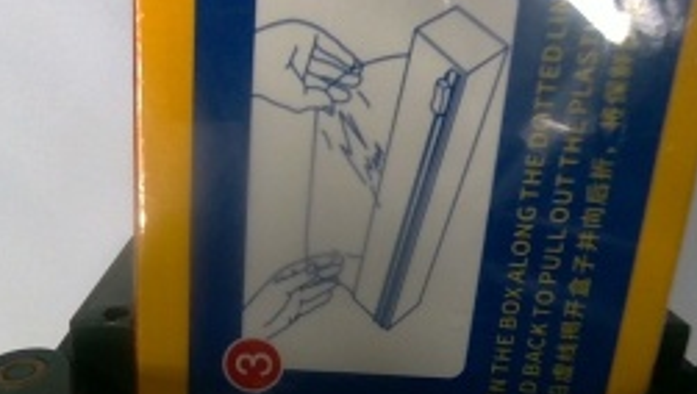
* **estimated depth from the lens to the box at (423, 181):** 0.066 m.
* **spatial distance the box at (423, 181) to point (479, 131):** 0.008 m.
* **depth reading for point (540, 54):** 0.064 m.
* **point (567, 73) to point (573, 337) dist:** 0.029 m.
